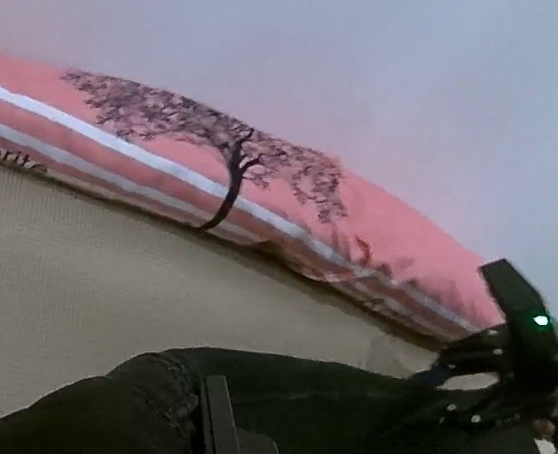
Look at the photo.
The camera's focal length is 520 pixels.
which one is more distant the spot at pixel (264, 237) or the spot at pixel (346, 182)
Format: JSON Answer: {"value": "spot at pixel (346, 182)"}
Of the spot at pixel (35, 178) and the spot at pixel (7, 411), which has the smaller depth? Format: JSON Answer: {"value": "spot at pixel (7, 411)"}
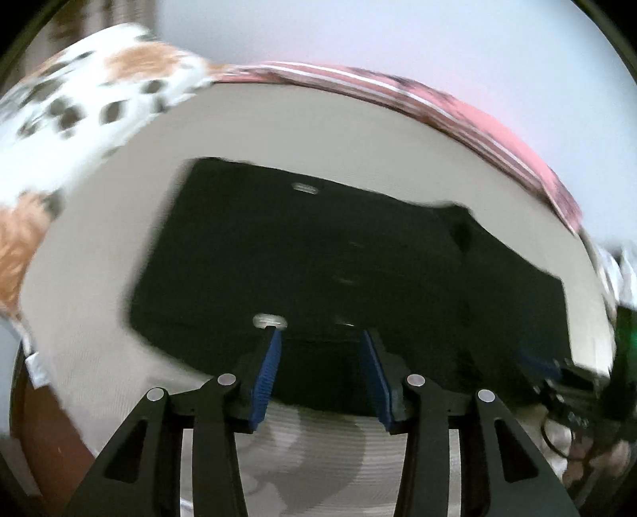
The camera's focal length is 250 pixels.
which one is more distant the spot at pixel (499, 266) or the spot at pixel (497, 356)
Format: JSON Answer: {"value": "spot at pixel (499, 266)"}
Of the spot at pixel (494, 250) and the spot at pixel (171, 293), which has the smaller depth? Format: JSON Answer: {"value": "spot at pixel (171, 293)"}
